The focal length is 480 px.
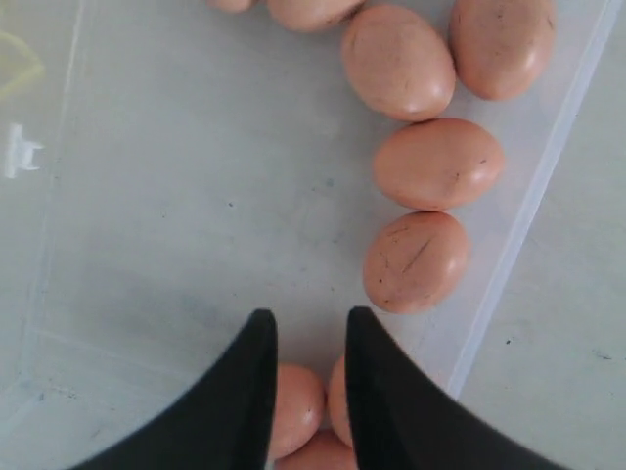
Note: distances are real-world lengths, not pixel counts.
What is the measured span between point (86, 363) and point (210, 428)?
27.3 cm

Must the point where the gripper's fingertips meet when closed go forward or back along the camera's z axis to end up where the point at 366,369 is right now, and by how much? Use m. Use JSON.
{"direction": "back", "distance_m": 0.027}

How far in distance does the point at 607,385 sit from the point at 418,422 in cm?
24.8

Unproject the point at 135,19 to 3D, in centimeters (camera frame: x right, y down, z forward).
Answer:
(-9.4, -10.4, 25.9)

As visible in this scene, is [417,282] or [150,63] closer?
[417,282]

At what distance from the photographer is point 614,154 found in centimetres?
24.0

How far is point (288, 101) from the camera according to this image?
0.26 metres

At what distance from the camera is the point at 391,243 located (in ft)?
0.74

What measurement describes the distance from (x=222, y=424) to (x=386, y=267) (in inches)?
6.41

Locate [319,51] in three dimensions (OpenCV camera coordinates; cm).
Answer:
(0.4, -8.4, 25.0)

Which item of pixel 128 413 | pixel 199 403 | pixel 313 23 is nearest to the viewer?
pixel 199 403

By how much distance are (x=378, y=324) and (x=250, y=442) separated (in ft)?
0.12

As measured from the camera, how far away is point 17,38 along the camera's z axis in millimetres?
267

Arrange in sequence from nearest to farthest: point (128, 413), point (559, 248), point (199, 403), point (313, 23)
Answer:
point (199, 403)
point (313, 23)
point (559, 248)
point (128, 413)

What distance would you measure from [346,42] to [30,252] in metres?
0.22

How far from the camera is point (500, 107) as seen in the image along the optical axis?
243mm

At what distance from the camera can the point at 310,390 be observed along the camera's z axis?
25.8 centimetres

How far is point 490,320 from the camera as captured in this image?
0.27 metres

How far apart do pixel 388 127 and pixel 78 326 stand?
0.22 meters

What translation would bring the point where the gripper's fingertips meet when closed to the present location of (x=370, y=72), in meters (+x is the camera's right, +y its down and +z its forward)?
(0.025, -0.092, 0.085)

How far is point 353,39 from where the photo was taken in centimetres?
20.7

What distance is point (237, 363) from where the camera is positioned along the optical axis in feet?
0.29

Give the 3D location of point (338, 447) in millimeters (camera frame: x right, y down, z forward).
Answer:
(15, 124, 259)

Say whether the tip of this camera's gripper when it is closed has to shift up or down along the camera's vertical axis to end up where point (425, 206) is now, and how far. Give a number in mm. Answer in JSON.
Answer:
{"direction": "up", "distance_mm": 36}

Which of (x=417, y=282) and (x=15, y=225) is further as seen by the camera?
(x=15, y=225)

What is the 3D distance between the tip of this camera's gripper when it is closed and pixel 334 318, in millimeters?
160

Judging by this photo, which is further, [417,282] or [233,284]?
[233,284]
